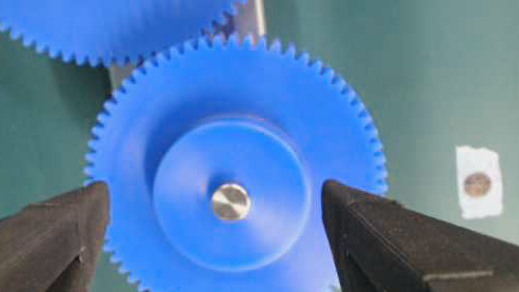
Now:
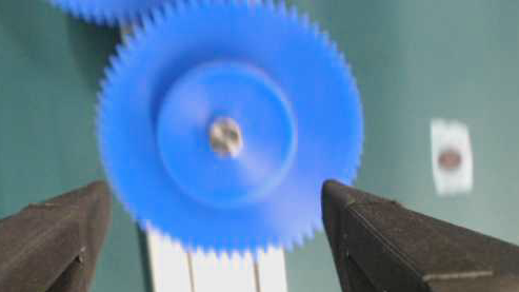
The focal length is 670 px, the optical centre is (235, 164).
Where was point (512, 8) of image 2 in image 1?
out of view
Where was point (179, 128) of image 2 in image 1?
[178, 191]
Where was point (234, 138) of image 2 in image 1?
[241, 202]
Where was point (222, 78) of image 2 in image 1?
[224, 136]
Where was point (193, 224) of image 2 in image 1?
[199, 287]
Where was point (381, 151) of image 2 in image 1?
[402, 180]
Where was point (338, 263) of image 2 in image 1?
on the gripper
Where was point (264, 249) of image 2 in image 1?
out of view
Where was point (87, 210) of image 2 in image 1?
on the gripper
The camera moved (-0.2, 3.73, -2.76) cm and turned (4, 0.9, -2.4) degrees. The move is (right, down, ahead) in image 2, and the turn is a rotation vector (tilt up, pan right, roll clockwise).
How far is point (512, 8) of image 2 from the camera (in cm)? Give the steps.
In image 1: out of view, so can't triangulate
Estimated depth ≈ 31.0 cm
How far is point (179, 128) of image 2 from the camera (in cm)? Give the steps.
In image 1: (178, 191)
Lens distortion: small
Without the rotation = (178, 191) rotated by (-4, -0.9, 2.4) degrees = (165, 235)
Disparity in y = 235 − 128 = 107 px
Pixels from centre = 235 − 164 = 71 px
Depth = (focal length × move down − pixels from centre × move ahead) ÷ disparity = (670 × 3.73 − 71 × (-2.76)) ÷ 107 = (2499.1 − (-195.96)) ÷ 107 = 2695.06 ÷ 107 = 25.2 cm
